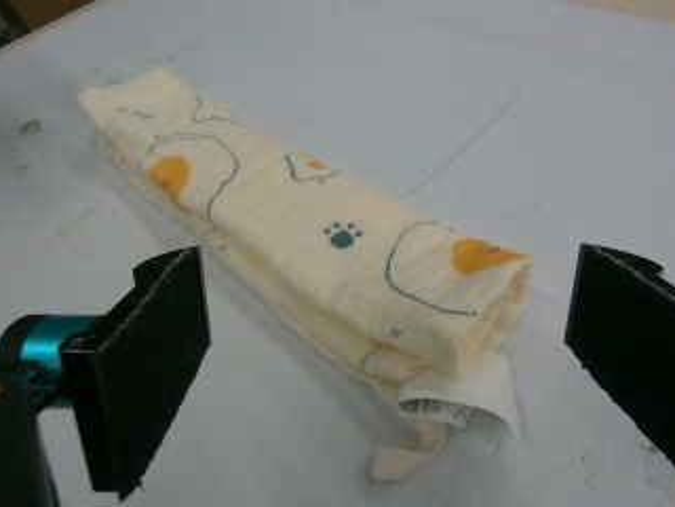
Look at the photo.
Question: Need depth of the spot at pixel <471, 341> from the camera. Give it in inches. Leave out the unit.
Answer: 6.0

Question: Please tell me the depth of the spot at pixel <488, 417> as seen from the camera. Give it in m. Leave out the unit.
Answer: 0.165

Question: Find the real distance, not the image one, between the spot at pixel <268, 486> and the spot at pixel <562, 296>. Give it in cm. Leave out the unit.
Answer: 13.7

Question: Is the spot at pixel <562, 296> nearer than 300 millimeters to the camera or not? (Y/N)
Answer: Y

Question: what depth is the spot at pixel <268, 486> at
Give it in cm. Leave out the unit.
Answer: 16.3

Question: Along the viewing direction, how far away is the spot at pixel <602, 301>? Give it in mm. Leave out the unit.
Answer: 89

